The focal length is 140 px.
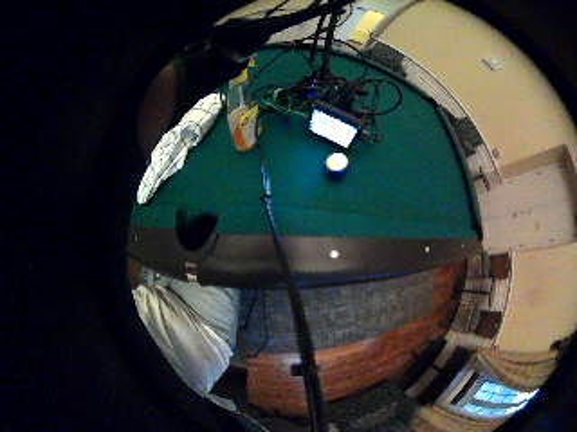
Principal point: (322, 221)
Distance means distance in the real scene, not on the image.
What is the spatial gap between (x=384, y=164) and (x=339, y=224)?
22.6cm

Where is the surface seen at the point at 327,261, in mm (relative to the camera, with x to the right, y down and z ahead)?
(8, 77, 250)

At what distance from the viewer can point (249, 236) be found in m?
0.236

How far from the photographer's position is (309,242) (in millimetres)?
254

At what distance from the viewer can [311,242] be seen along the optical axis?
0.834 feet

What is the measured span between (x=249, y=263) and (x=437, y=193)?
1.791 ft

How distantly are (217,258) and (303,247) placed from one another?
0.568 ft

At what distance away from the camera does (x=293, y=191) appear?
0.291 metres

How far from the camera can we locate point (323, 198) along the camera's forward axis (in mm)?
298

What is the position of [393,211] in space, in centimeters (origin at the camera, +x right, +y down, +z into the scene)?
(17.8, -2.3, 31.7)

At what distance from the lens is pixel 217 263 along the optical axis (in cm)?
21.2

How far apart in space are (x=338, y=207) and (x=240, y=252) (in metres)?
0.218

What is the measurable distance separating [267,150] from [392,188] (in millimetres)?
332

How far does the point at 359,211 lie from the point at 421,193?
0.215 metres

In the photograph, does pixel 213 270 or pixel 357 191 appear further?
pixel 357 191

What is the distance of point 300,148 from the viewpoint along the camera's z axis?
31.6 centimetres

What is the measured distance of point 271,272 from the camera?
0.227 metres

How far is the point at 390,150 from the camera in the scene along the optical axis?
1.170 feet

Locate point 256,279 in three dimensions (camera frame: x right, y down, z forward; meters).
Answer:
(-0.120, 0.108, 0.222)

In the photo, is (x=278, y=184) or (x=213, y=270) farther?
(x=278, y=184)
